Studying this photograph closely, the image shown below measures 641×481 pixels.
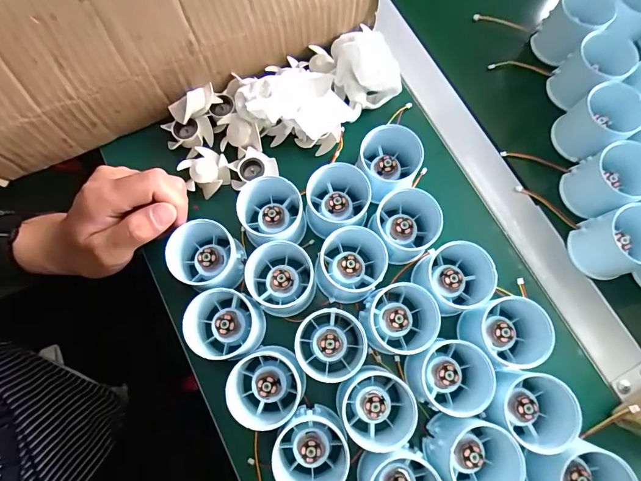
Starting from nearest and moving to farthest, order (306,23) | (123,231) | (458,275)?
(123,231) → (458,275) → (306,23)

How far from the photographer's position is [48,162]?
0.356m

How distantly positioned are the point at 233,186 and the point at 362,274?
5.80 inches

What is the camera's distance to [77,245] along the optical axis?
0.285 m

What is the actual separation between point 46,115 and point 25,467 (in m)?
0.329

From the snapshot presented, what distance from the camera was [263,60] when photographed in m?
0.368

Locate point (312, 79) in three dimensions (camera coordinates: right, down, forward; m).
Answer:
(-0.007, -0.146, 0.348)

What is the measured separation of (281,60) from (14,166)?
0.859 ft

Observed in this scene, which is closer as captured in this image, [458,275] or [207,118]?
[458,275]

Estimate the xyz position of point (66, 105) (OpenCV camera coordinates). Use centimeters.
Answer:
(-20.8, -11.0, 31.6)

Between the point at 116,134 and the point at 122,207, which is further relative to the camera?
the point at 116,134

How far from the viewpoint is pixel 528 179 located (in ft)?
1.270

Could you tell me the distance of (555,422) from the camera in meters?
0.293

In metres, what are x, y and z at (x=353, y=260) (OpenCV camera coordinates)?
(0.026, 0.016, 0.308)

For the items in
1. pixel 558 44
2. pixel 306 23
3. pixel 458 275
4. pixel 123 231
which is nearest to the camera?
pixel 123 231

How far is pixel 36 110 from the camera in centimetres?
30.9

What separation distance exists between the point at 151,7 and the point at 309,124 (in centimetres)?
15.1

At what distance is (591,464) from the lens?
0.292 metres

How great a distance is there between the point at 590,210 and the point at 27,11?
1.568ft

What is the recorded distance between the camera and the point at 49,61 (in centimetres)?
29.9

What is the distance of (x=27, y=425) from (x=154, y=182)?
0.302 metres

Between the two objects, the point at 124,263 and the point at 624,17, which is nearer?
the point at 124,263

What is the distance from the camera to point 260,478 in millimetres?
296
